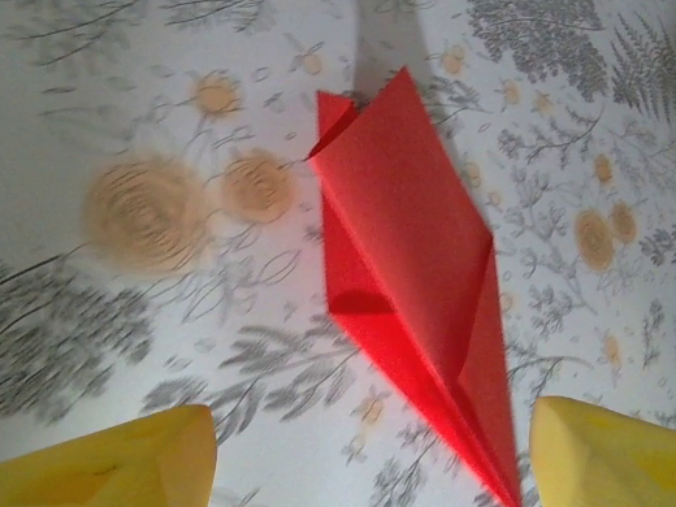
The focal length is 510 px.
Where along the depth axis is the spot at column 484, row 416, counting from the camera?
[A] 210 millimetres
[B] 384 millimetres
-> [A]
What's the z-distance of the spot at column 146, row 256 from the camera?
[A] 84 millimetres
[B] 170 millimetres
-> [B]
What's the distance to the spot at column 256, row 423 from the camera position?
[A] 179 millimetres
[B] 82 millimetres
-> [A]
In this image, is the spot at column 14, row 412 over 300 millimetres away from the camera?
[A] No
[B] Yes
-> [A]
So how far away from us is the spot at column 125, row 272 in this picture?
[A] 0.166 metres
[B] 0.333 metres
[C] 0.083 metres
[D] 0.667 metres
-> [A]
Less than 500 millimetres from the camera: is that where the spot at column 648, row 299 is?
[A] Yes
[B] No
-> [A]
